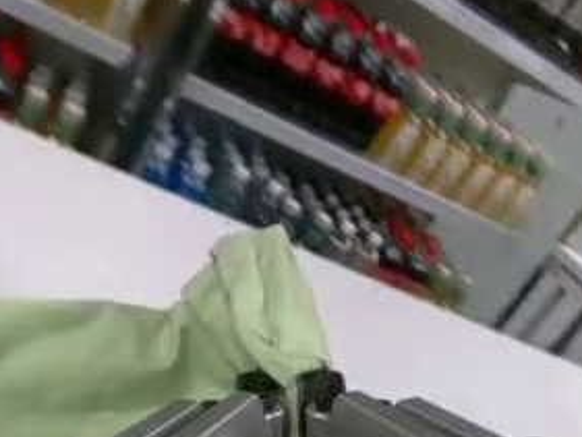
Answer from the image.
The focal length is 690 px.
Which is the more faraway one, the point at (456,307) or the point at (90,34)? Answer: the point at (456,307)
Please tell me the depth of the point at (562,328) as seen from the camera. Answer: 2.68m
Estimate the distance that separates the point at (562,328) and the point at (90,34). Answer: 2.19m
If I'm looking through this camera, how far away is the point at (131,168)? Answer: 1.18m
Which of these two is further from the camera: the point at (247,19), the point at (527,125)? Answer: the point at (527,125)
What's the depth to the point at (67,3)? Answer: 1.14m
